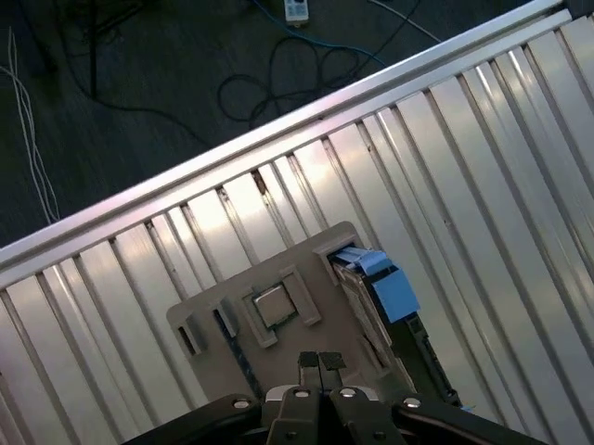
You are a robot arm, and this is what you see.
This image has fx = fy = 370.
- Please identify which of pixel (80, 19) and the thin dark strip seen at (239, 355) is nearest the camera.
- the thin dark strip seen at (239, 355)
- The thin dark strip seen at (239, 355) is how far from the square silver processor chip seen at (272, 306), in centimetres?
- around 5.6 centimetres
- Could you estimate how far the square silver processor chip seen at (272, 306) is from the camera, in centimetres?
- around 35.7 centimetres
